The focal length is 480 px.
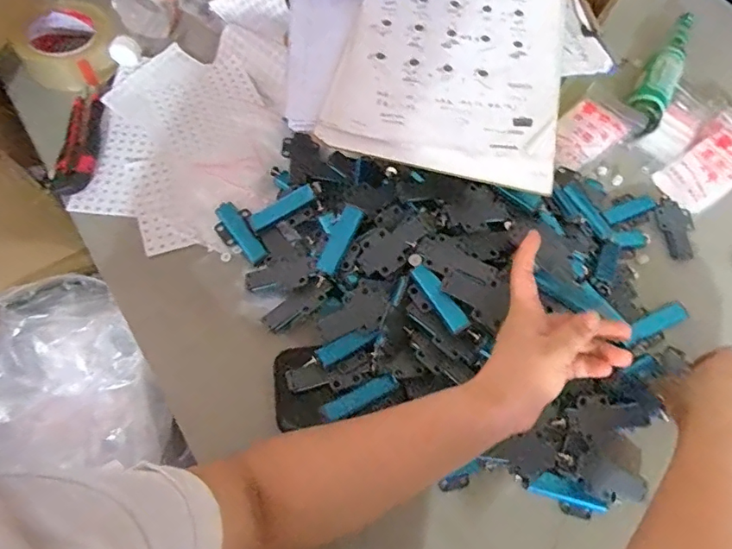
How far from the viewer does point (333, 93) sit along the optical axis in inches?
18.86

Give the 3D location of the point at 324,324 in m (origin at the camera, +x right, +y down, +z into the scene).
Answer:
(-0.041, 0.050, 0.485)

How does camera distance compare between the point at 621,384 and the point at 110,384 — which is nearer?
the point at 621,384

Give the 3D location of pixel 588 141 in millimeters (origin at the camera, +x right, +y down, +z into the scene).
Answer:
(276, -166, 597)

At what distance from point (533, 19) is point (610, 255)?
0.904 ft

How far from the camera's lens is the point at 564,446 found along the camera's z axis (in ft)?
1.465

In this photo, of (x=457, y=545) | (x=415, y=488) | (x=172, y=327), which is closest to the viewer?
(x=415, y=488)

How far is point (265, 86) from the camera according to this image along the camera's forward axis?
0.595 m

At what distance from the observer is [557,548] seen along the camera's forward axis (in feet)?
1.408

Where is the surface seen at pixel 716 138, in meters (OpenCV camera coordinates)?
(0.448, -0.173, 0.610)

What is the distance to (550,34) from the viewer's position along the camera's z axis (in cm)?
52.2

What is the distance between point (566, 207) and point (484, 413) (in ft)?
0.978

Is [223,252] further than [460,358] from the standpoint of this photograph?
Yes

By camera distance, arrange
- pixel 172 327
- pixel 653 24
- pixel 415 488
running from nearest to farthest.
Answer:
pixel 415 488
pixel 172 327
pixel 653 24

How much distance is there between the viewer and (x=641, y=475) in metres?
0.441

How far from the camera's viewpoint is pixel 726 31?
0.725 meters

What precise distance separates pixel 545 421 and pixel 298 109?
383 mm

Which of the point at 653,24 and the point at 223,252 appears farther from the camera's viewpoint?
the point at 653,24

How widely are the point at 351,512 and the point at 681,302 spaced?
432 mm

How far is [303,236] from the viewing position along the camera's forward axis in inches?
20.28

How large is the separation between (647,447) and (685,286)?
206 mm

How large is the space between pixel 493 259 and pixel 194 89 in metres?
0.434

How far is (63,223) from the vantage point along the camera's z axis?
2.446 ft
